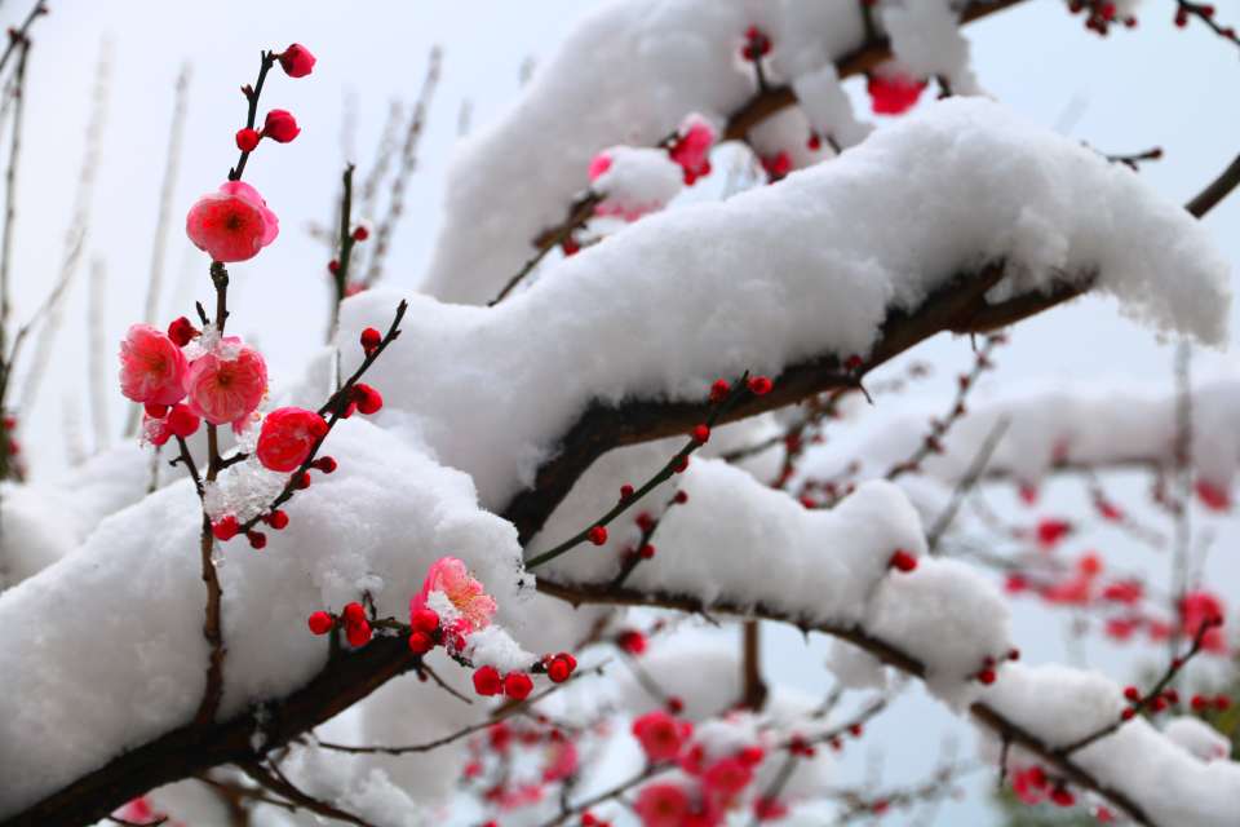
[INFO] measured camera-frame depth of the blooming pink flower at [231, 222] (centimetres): 33.0
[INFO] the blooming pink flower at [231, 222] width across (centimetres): 2.4
